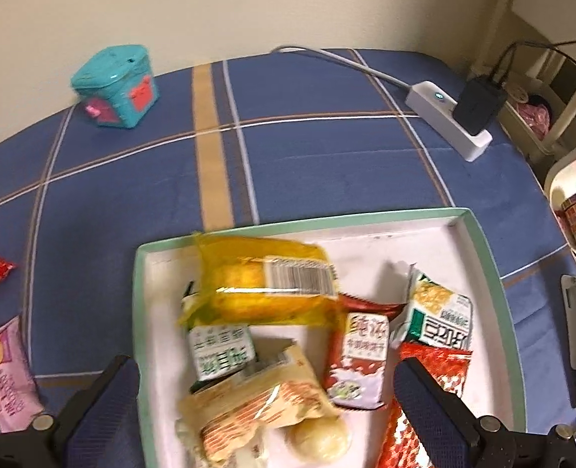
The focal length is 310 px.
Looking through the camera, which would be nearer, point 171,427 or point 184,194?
point 171,427

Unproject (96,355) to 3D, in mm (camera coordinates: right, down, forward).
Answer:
(-153, 95, 196)

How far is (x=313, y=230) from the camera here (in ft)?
0.776

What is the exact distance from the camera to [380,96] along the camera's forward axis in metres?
0.353

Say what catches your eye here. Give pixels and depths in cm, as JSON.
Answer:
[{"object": "table", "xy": [308, 156], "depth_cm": 29.4}, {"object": "crinkly yellow bag", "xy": [263, 286], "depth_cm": 16.6}, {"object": "shallow white tray", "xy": [489, 266], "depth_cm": 22.4}, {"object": "green-and-white pack", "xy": [440, 316], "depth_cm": 19.8}, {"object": "round pale bun", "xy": [321, 438], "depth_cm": 15.3}, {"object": "red-and-white pack", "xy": [358, 360], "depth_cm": 18.4}]

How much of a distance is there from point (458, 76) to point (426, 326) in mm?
454

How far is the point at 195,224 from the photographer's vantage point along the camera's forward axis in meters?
0.253

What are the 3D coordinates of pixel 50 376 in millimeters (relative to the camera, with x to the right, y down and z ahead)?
(-202, 117, 182)

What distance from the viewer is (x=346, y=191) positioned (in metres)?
0.276

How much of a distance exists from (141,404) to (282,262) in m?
0.133

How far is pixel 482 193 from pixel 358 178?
0.151m

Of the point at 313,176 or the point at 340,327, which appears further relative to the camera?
the point at 313,176

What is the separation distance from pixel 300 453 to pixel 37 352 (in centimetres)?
23.8

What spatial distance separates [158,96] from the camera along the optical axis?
338 mm

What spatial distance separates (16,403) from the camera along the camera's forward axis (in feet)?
0.461

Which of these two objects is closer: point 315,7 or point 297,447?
point 297,447

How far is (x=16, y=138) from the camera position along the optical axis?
319mm

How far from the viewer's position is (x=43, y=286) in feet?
0.717
